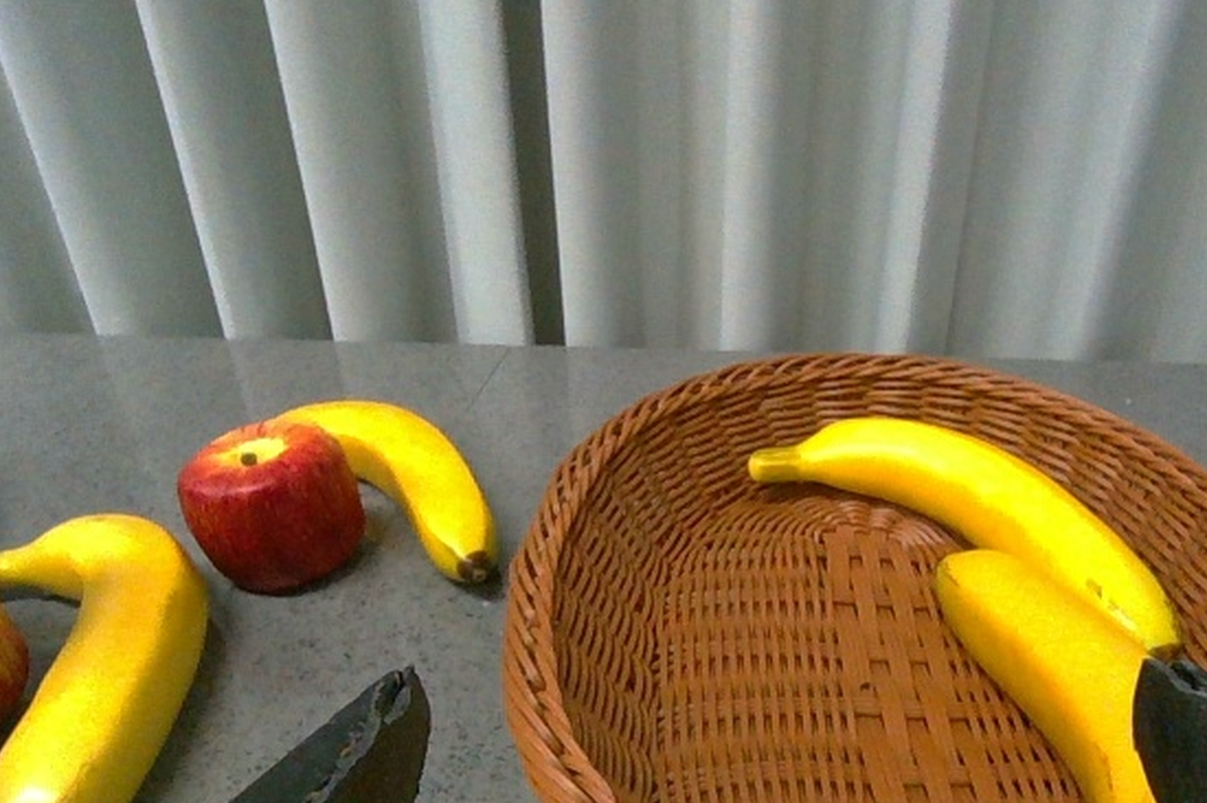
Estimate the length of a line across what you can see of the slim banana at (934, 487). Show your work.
Physical span ≈ 15.8 cm
Opposite edges: (812, 435), (1159, 584)
Span in the image = √((1159 - 812)² + (584 - 435)²) = 378 px
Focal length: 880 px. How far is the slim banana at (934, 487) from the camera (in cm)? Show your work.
Depth = focal length · physical span / span in the image = 880 · 15.8 / 378 = 36.8 cm
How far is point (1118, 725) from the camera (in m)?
0.237
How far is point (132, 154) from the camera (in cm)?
59.9
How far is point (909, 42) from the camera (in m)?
0.538
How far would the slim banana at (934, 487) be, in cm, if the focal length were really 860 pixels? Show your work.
Depth = focal length · physical span / span in the image = 860 · 15.8 / 378 = 35.9 cm
